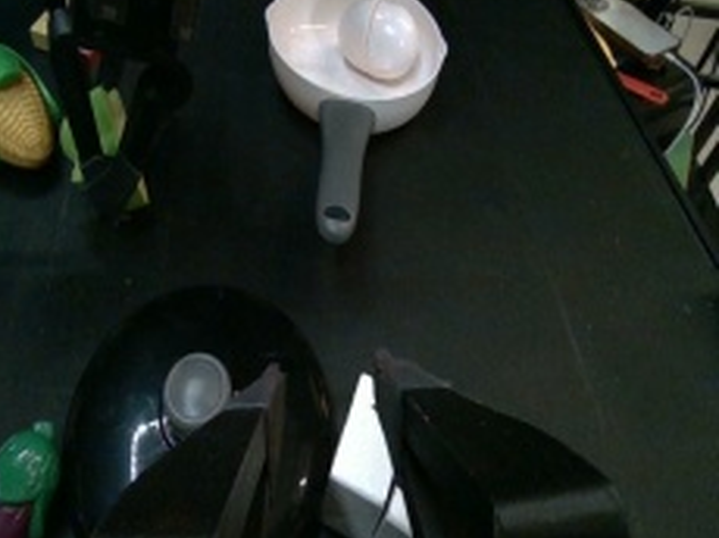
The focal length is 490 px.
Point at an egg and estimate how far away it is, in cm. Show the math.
Location: (354, 42)
Opposite edges: (342, 40), (417, 40)
Apparent size = 417 - 342 = 75 px
True size ~ 5.0 cm
Depth = focal length * true size / apparent size = 490 * 5.0 / 75 = 32.7 cm
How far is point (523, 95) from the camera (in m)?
0.37
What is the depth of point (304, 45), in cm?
34.3
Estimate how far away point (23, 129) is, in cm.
27.0
